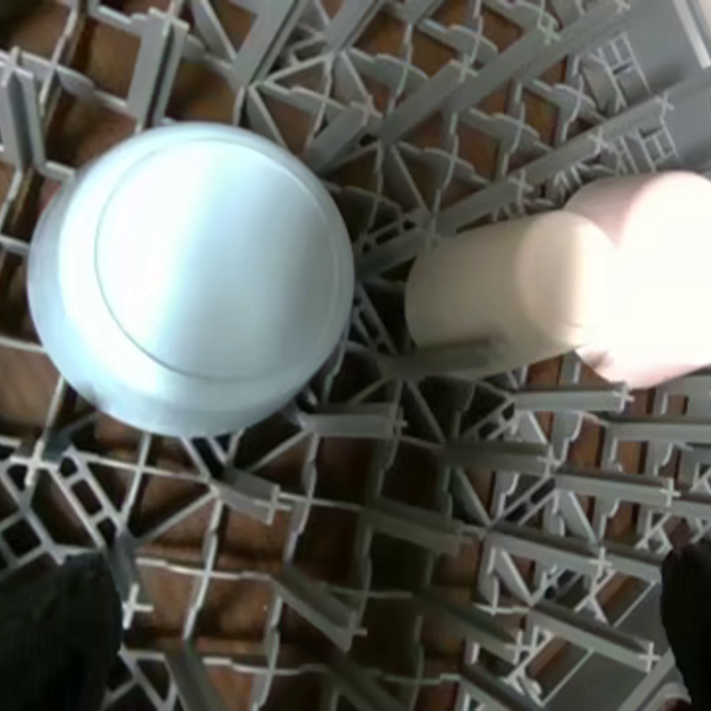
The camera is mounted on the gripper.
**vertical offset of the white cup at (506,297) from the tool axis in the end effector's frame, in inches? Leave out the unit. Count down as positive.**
0.9

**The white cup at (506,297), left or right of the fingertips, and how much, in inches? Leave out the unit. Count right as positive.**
2.0

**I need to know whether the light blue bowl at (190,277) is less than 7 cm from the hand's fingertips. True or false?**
False

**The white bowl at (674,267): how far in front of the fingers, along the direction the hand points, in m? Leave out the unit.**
0.227

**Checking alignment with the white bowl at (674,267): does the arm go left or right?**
right

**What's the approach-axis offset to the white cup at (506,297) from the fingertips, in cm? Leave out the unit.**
18.0

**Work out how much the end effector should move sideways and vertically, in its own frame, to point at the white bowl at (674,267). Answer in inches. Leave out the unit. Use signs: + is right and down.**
(5.6, 1.0)

